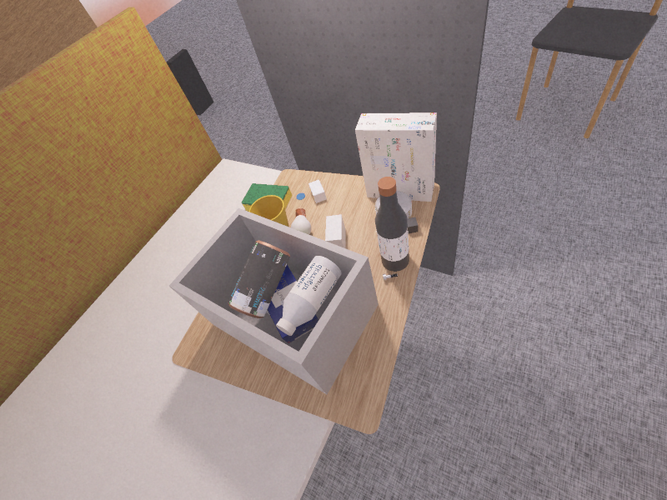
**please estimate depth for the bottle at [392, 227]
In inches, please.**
25.1 inches

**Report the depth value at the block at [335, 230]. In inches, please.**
30.9 inches

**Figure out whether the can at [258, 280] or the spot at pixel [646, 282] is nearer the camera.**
the can at [258, 280]

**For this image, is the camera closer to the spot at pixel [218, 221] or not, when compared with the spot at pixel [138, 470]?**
no

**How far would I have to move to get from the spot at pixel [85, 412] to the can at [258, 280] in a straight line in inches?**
19.1 inches

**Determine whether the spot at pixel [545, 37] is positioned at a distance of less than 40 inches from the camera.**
no

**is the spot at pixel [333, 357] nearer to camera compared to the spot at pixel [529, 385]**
yes

